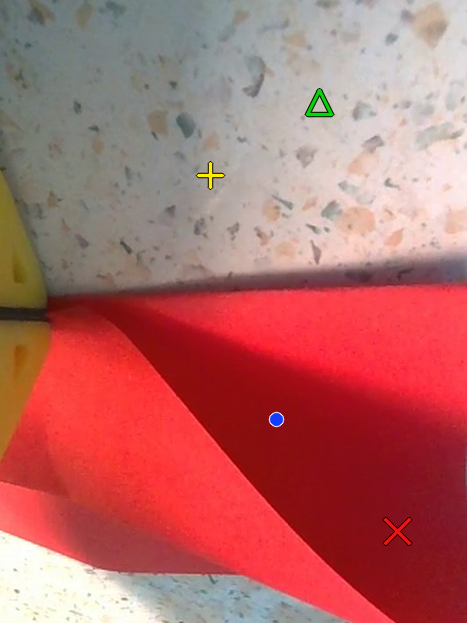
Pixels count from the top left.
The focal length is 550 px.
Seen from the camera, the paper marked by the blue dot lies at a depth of 9.3 centimeters.
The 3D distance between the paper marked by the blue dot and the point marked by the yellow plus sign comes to 4.3 centimeters.
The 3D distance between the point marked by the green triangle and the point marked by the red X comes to 7.1 centimeters.
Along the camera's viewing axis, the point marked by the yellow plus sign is 7.3 centimeters out.
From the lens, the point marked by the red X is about 9.4 centimeters away.
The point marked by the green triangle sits 6.4 centimeters from the camera.
